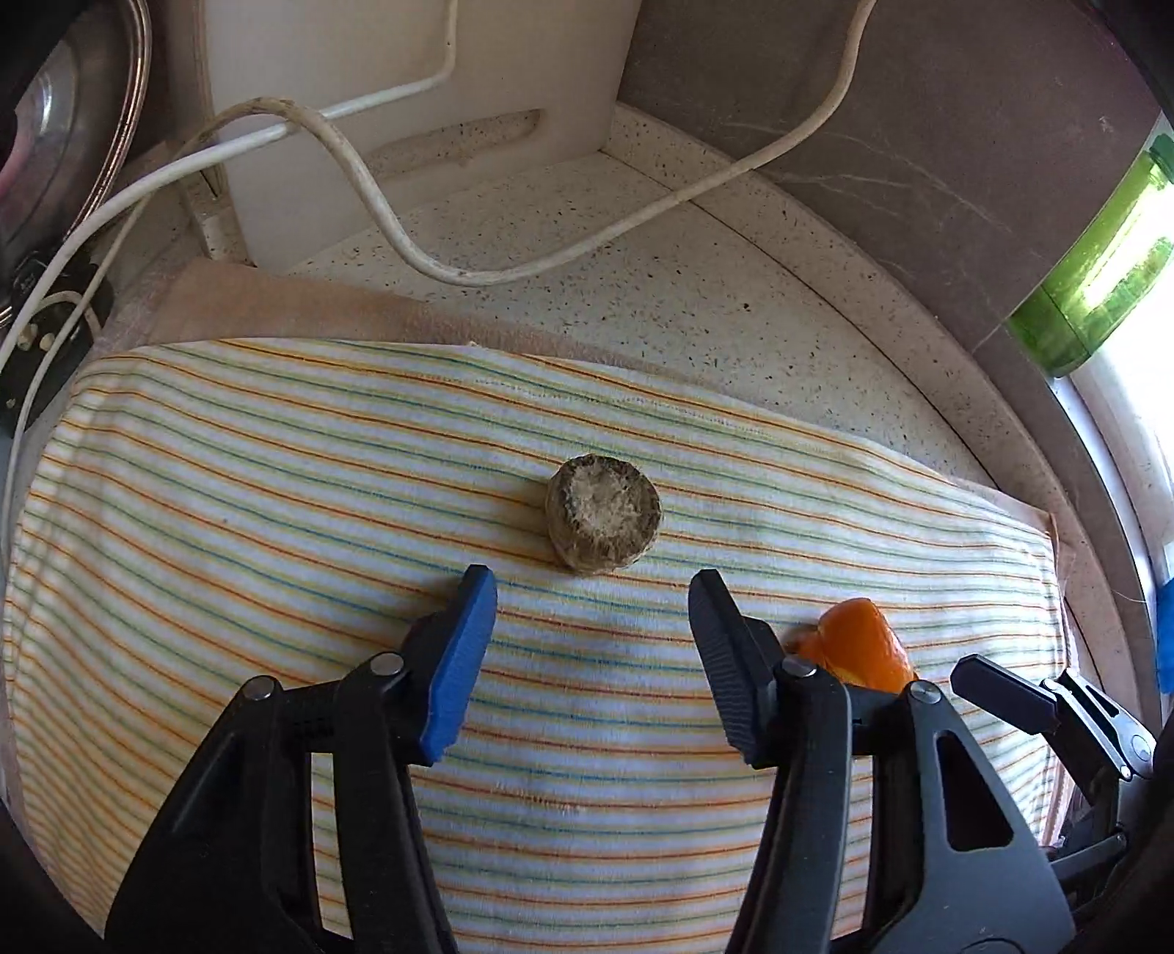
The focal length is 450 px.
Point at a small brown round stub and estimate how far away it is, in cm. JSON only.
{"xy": [602, 523], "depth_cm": 12.6}
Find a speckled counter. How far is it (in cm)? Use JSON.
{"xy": [734, 309], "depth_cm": 24.1}
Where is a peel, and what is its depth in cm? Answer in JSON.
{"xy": [858, 649], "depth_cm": 11.1}
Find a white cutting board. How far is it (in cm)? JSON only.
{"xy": [412, 110], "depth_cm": 16.9}
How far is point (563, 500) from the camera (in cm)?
12.7
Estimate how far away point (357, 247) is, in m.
0.20
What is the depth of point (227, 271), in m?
0.15
